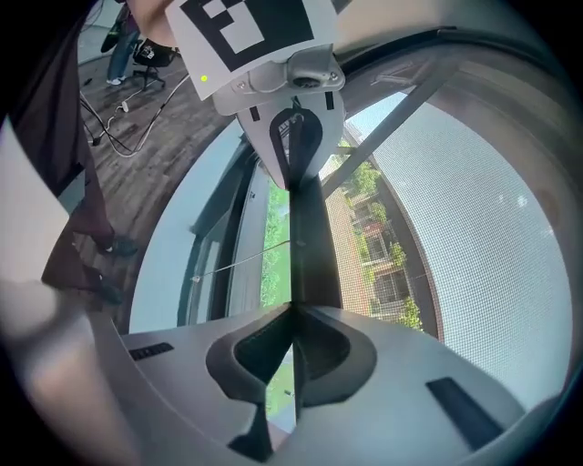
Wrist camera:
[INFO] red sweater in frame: No
